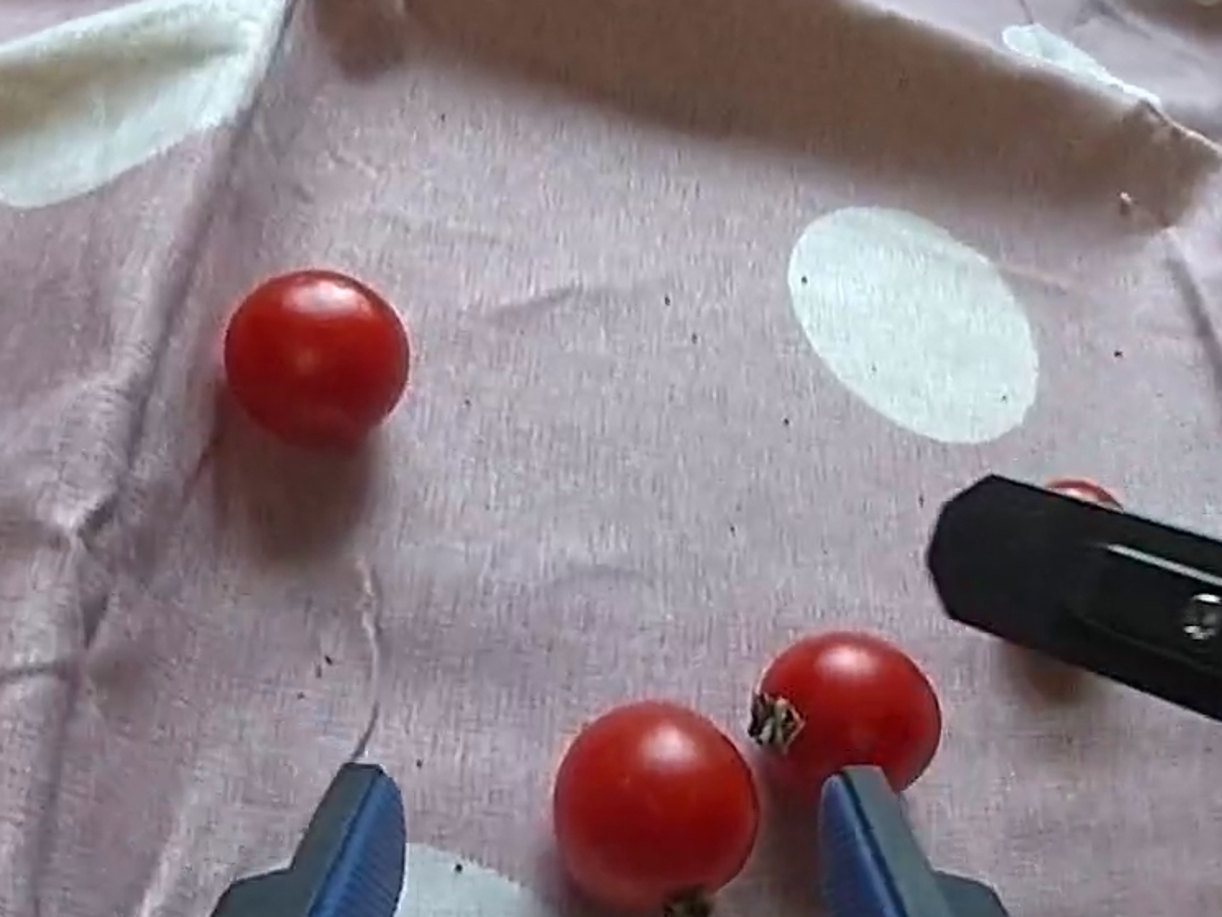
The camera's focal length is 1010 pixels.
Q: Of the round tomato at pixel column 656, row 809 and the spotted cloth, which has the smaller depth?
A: The round tomato.
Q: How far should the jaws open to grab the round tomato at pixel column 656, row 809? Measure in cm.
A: 2.8 cm.
